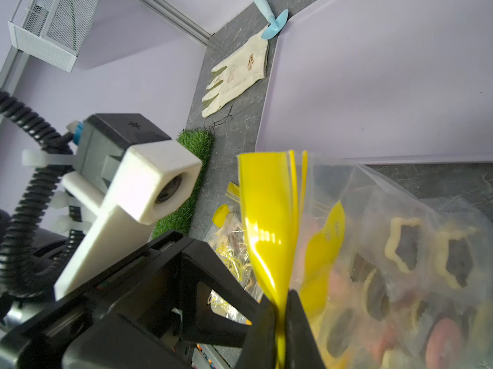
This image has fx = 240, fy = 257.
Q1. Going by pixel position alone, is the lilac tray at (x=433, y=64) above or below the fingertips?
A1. above

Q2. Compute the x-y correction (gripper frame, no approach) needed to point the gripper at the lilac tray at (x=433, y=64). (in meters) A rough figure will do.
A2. right 0.16 m / up 0.07 m

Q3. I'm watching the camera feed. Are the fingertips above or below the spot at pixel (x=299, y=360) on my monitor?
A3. above

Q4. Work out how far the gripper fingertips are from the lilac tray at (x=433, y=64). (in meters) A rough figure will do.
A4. 0.27 m

